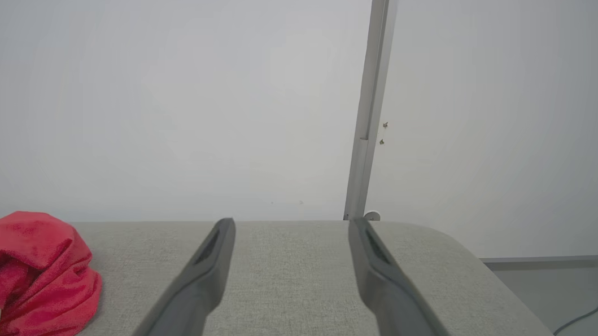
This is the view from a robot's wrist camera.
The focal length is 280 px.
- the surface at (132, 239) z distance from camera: 14in
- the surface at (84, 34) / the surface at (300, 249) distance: 20in
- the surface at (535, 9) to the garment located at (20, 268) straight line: 36in
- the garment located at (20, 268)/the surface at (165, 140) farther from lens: The surface at (165, 140)
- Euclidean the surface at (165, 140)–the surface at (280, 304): 16in
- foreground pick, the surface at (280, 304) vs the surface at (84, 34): The surface at (280, 304)
